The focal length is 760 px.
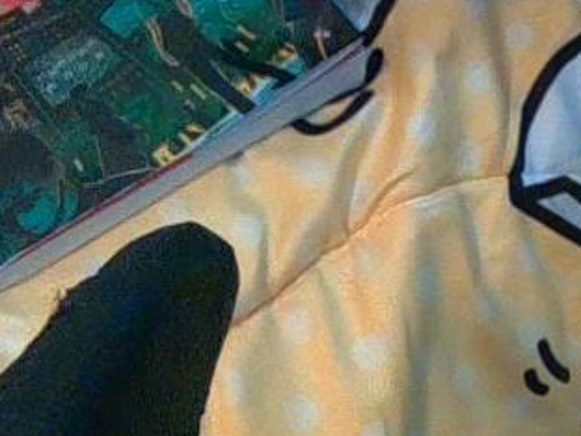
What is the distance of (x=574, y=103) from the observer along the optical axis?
10.40 inches

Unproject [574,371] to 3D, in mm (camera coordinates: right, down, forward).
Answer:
(106, 58, 274)

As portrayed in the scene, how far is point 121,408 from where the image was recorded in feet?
0.233

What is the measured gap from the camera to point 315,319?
24.0cm

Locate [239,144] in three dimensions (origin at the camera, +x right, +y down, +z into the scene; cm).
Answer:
(-1.6, -2.4, 25.0)

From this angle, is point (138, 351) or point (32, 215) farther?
point (32, 215)

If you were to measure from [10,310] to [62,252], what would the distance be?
22 millimetres

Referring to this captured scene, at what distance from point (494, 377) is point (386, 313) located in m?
0.051

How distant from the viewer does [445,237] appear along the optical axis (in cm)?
24.9

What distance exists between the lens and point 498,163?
0.257 metres

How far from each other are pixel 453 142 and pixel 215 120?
0.079 meters

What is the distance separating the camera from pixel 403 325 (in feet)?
0.791

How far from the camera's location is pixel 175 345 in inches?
3.26

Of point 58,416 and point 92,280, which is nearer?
point 58,416

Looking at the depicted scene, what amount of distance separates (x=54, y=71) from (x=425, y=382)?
0.159 meters

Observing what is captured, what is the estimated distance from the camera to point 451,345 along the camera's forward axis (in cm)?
25.0

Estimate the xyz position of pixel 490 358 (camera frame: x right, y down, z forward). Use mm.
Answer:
(69, 49, 257)

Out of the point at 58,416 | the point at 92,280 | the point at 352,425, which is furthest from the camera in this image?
the point at 352,425

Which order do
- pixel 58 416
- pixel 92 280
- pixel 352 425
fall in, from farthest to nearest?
pixel 352 425
pixel 92 280
pixel 58 416

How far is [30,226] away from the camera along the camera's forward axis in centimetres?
24.4

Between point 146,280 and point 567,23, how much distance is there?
0.230 m

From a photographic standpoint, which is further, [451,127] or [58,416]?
[451,127]
